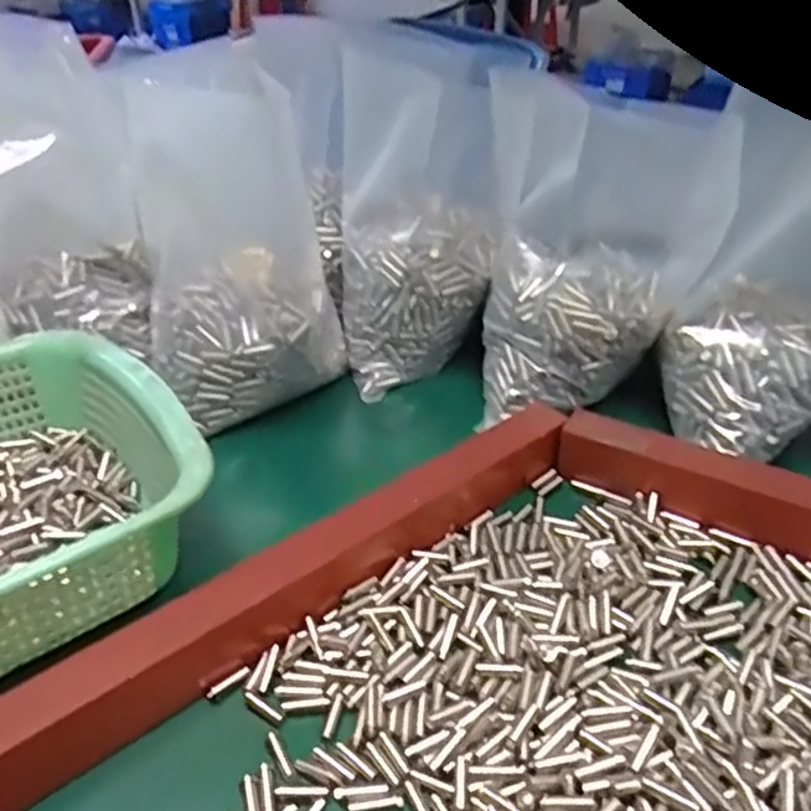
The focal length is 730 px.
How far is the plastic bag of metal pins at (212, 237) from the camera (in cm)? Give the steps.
Endpoints: (179, 51), (261, 414)
Real span: about 25.5 cm
Span in pixels = sqrt((261 - 179)^2 + (414 - 51)^2) = 372 px
Distance from the camera = focal length * real span / span in pixels = 730 * 25.5 / 372 = 50.0 cm
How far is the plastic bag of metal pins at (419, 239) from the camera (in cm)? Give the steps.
Endpoints: (375, 30), (375, 403)
Real span: about 27.1 cm
Span in pixels = 403 - 30 = 373 px
Distance from the camera = focal length * real span / span in pixels = 730 * 27.1 / 373 = 53.0 cm
